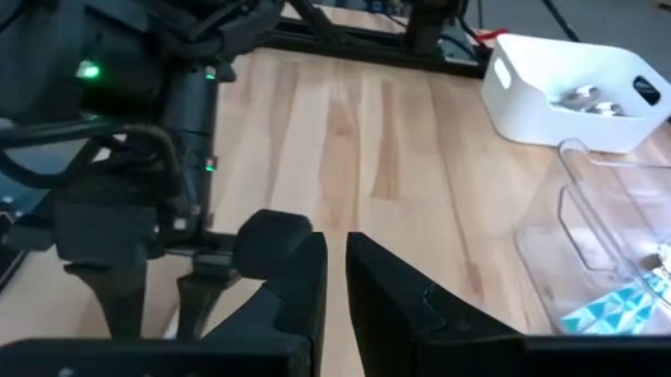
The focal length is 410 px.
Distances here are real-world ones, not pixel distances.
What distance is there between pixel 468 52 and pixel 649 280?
15.48 inches

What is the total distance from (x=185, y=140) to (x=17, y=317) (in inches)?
7.76

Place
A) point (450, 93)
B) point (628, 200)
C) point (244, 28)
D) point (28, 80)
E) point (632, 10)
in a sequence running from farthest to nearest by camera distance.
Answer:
point (632, 10)
point (450, 93)
point (628, 200)
point (244, 28)
point (28, 80)

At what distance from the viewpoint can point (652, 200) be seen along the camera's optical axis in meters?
0.497

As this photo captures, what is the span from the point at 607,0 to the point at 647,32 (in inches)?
24.47

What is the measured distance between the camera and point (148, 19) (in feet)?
0.671

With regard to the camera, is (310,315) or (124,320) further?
(124,320)

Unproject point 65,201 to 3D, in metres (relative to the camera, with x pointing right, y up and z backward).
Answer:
(-0.126, -0.006, -0.185)

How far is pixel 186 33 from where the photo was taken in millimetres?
213

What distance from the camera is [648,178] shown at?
0.527 metres

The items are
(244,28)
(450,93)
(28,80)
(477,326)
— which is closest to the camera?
(477,326)

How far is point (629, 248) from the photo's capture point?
43.6cm

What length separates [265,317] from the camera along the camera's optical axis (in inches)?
2.49

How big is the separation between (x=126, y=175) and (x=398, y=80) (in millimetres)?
471

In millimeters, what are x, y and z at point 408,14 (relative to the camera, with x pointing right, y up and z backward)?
(112, 268, -643)

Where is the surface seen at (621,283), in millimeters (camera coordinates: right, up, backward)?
(263, -87, -401)

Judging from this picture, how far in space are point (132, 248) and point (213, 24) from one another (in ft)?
0.409

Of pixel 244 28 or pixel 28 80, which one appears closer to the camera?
pixel 28 80

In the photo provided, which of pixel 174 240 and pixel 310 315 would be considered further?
pixel 174 240

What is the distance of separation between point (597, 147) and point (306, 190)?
383 millimetres

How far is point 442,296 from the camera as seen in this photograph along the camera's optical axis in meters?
0.073

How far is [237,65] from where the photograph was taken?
1.870ft

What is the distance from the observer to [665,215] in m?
0.480
